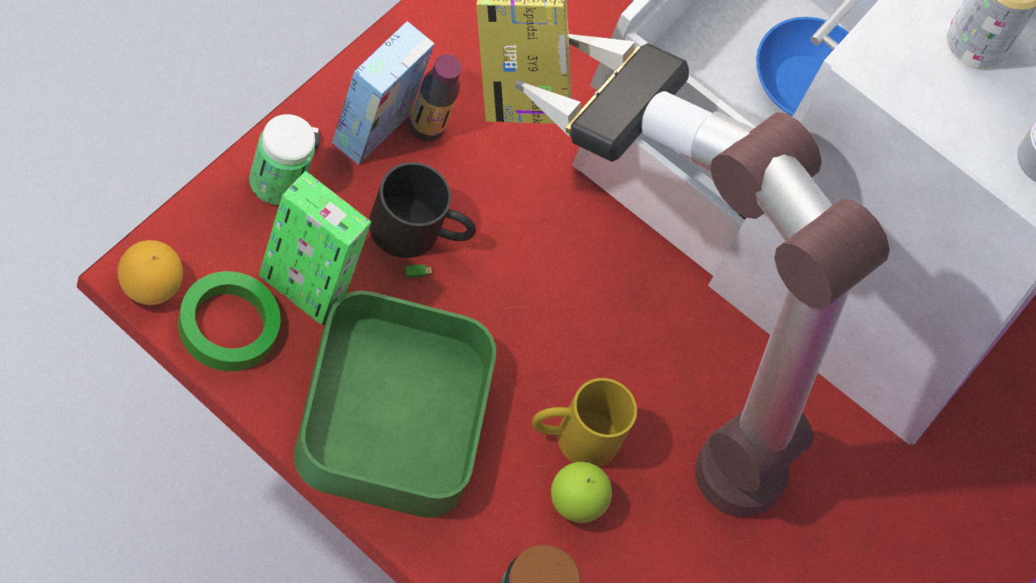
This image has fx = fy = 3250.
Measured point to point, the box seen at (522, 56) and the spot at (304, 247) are 1.0 ft apart.
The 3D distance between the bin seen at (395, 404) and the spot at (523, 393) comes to 0.5 ft.
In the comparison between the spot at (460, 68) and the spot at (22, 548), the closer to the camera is the spot at (460, 68).
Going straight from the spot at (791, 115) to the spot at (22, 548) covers 4.0 ft.
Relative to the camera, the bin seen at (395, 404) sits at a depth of 11.4 ft.
